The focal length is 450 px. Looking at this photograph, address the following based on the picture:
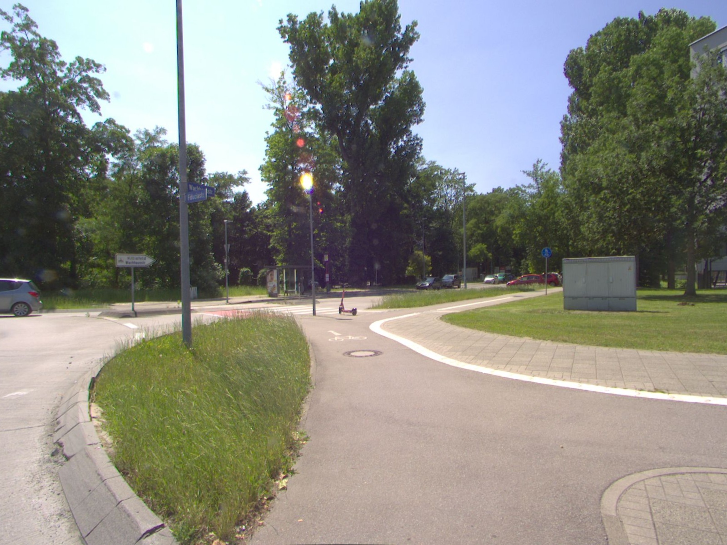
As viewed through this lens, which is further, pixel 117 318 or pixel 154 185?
pixel 154 185

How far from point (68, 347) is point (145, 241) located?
29693mm

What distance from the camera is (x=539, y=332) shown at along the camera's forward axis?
33.2 ft

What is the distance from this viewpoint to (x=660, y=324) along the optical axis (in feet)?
34.9

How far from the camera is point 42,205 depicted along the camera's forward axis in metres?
30.3

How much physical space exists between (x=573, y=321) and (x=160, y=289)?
92.7 ft

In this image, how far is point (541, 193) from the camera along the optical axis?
5551 cm

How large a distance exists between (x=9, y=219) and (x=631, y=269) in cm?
3727

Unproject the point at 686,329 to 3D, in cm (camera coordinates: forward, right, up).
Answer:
(972, 674, -115)

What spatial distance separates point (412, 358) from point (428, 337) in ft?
8.02

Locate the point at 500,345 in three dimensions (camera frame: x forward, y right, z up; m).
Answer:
(8.75, 2.64, -1.36)

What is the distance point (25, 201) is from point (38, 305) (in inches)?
627

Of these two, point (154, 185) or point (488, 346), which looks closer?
point (488, 346)

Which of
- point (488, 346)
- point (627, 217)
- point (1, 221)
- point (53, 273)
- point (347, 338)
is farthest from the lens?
point (53, 273)

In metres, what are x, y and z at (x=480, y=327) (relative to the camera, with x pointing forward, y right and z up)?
(11.48, 2.94, -1.35)

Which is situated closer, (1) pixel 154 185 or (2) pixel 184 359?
(2) pixel 184 359

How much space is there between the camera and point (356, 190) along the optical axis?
49346 millimetres

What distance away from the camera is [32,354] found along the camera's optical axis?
838 cm

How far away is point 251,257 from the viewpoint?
181 feet

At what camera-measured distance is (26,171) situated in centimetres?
3425

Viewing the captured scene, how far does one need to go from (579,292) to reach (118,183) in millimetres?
37094

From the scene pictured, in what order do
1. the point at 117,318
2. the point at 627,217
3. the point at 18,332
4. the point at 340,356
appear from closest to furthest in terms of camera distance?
the point at 340,356 → the point at 18,332 → the point at 117,318 → the point at 627,217

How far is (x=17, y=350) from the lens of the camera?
8.70 metres
